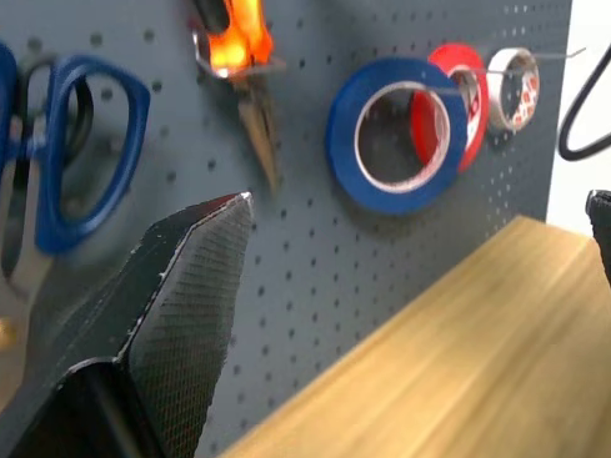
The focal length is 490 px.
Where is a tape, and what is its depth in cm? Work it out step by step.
Location: (385, 76)
Endpoints: (390, 214), (401, 59)
Apparent size = √((401 - 390)² + (214 - 59)²) = 155 px
Actual size ≈ 11.6 cm
Depth = focal length × actual size / apparent size = 490 × 11.6 / 155 = 36.7 cm
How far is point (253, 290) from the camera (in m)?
0.334
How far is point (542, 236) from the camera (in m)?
0.615
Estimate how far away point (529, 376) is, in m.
0.405
